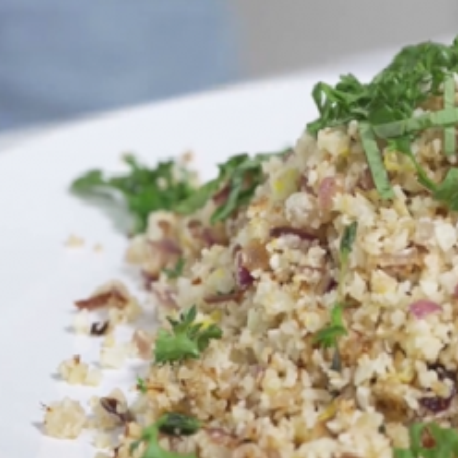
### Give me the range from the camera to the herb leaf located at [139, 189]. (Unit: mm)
approximately 496 millimetres

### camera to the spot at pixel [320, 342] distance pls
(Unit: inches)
approximately 15.8 inches

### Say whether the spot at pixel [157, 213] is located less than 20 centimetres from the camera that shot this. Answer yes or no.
no

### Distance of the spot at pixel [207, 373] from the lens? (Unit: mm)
approximately 405 millimetres

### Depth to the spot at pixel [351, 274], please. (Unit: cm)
approximately 40.4 centimetres

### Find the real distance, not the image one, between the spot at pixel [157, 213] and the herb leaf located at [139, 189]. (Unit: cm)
approximately 1.6 centimetres

